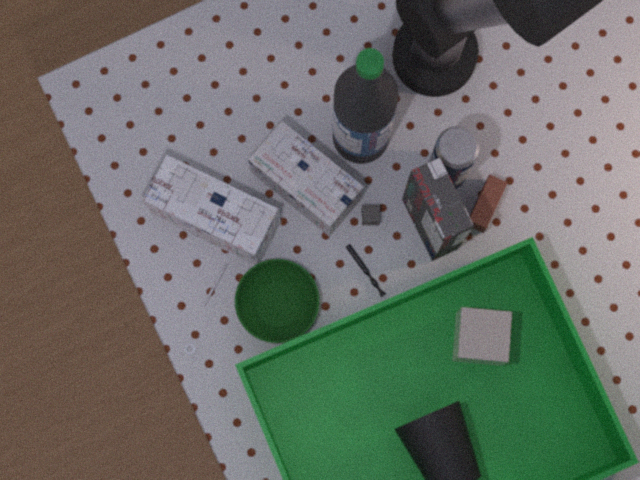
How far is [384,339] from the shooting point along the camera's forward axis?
150.3 cm

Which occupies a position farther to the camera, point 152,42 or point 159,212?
point 152,42

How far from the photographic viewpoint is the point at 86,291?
225.9 cm

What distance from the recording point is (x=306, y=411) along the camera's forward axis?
1487 mm

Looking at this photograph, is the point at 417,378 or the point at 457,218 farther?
the point at 417,378

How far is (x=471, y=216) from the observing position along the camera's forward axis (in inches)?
59.19

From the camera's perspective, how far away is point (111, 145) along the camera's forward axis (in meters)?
1.55

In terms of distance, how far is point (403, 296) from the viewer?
1440mm

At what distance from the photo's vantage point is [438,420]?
140.0 cm

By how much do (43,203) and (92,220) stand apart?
0.10m

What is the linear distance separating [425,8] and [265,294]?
42.1cm

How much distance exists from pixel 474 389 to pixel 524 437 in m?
0.09

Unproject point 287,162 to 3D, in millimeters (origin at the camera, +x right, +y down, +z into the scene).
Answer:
(-41, -97, 1474)

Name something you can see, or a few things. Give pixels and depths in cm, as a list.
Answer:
- bottle (364, 108): 134.0 cm

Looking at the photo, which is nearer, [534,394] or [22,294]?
[534,394]

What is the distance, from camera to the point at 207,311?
151.3 centimetres

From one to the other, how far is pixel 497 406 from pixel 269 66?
21.20 inches

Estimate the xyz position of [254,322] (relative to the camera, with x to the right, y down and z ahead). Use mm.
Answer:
(-84, 105, 1498)
